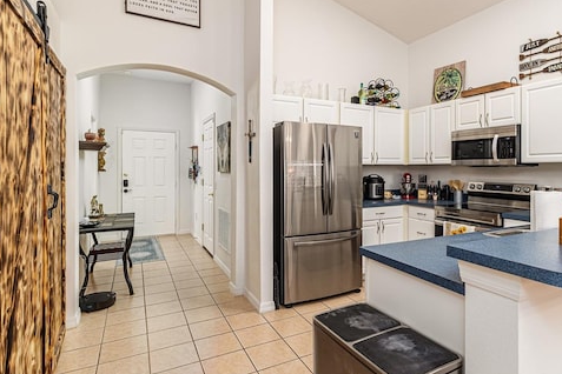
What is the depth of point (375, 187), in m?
4.410
